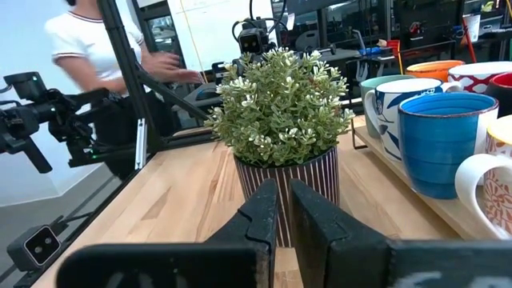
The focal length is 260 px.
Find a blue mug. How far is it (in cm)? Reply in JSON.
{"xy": [445, 119], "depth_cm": 24.1}
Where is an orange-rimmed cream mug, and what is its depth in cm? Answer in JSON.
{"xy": [434, 69], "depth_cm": 43.6}
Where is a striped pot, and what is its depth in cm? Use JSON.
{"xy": [317, 172], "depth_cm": 28.2}
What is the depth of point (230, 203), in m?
0.45
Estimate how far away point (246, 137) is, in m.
0.26
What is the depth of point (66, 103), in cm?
74.9
